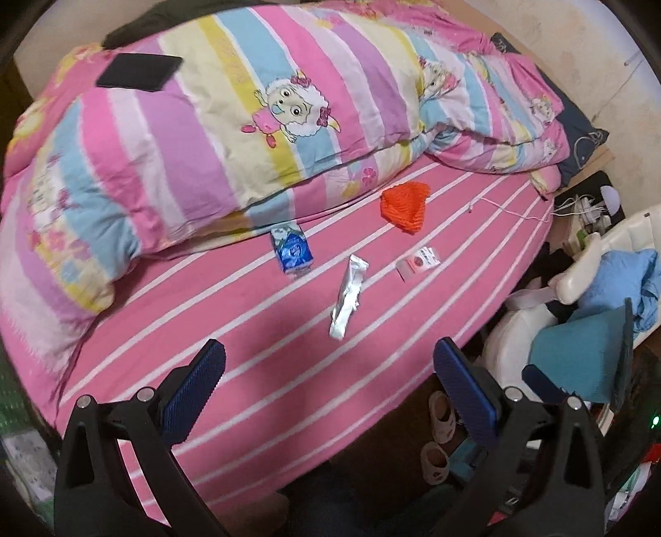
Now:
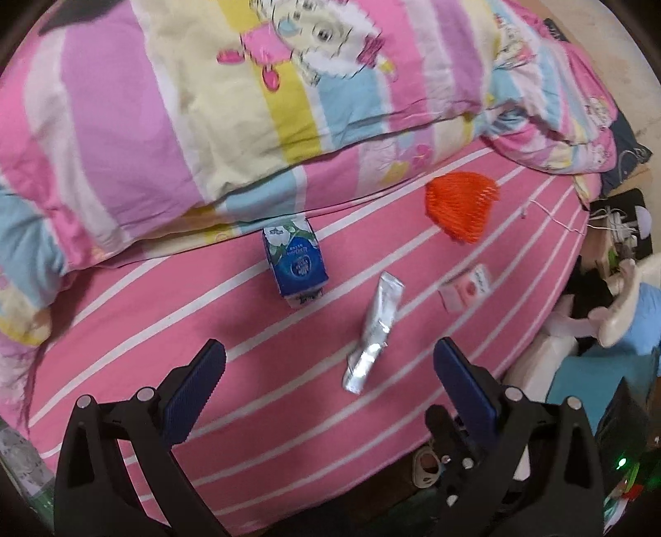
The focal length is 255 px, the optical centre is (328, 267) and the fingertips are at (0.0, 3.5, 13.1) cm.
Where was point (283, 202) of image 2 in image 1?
[282, 210]
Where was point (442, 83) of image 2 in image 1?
[374, 125]
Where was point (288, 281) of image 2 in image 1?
[287, 260]
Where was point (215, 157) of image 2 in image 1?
[244, 184]
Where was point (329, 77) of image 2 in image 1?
[301, 136]
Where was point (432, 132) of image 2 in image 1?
[374, 159]
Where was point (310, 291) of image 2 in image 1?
[302, 267]
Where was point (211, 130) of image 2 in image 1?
[242, 169]
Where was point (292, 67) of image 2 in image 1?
[281, 134]
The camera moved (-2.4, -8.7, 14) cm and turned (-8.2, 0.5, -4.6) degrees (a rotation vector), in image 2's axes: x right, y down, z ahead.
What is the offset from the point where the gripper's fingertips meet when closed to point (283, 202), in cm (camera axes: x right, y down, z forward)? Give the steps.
Same point in image 1: (282, 210)
Lens distortion: small
Corrected for the turn = (282, 210) rotated by (8.2, -0.5, 4.6) degrees = (284, 166)
Shift in y = 166 - 202 = -36 px
Pixels from centre = 166 - 267 = -101 px
Depth = (focal length * move down - pixels from centre * move ahead) / shift = (255 * (-8.7) - (-101) * 14) / (-36) = (-2218.5 - (-1414)) / (-36) = -804.5 / (-36) = 22.3 cm
Right of the camera: about -4.2 cm
Down from the camera: about -5.9 cm
From the fingertips = (right, down, depth) - fingertips = (-4.2, -5.9, 22.3) - (0.0, 3.5, 13.1) = (-4.2, -9.4, 9.2) cm
Would the fingertips close on that exact spot? no
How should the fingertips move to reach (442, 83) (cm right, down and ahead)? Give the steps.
Same point in image 1: (374, 125)
Lens distortion: too large to triangulate
Depth by eye: about 19.1 cm
Right of the camera: about 11.7 cm
Down from the camera: about -19.0 cm
From the fingertips = (right, down, depth) - fingertips = (11.7, -19.0, 19.1) - (0.0, 3.5, 13.1) = (11.7, -22.5, 6.0) cm
Would the fingertips close on that exact spot? no
